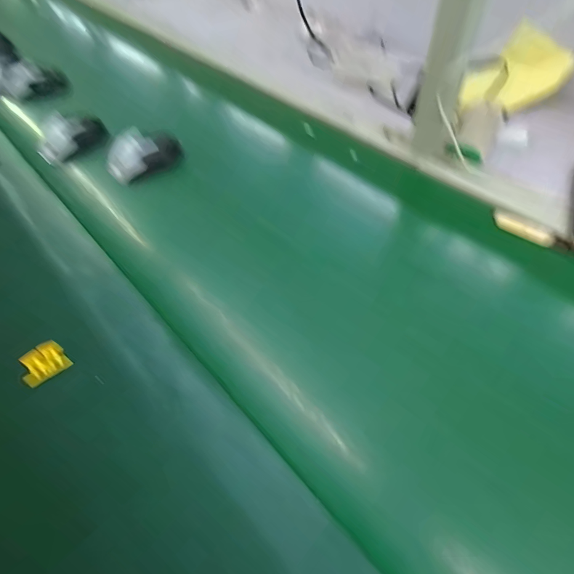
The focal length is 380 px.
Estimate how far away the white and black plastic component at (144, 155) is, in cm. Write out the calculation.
Edges: (107, 155), (182, 154)
Actual size ~ 11.7 cm
Size in the image = sqrt((182 - 107)**2 + (155 - 154)**2) = 75 px
Distance from the camera = focal length * actual size / size in the image = 380 * 11.7 / 75 = 59.3 cm
